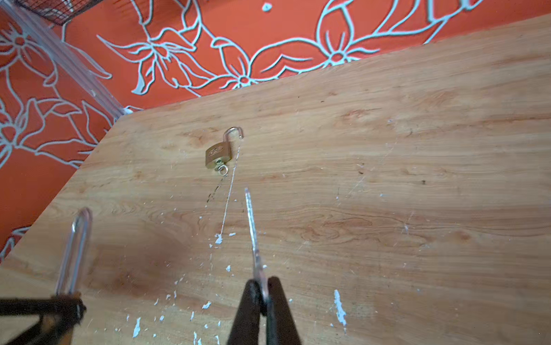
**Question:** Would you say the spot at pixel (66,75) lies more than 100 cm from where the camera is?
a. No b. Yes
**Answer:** a

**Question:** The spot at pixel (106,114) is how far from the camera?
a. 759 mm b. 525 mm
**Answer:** a

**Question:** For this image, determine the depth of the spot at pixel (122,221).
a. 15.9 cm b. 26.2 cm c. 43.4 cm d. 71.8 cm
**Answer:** c

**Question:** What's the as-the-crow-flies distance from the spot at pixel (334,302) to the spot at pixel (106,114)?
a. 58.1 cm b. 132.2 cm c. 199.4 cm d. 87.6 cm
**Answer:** d

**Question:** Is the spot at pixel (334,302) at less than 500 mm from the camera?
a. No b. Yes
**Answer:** b

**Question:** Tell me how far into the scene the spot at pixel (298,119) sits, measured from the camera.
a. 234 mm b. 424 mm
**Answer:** b

